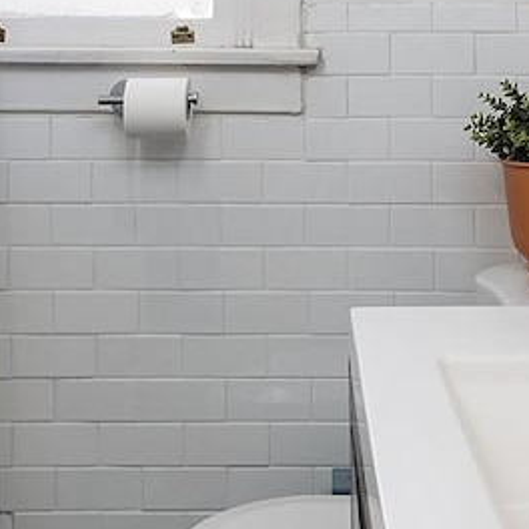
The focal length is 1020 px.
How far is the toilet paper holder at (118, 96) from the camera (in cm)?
183.0
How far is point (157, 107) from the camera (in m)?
1.77
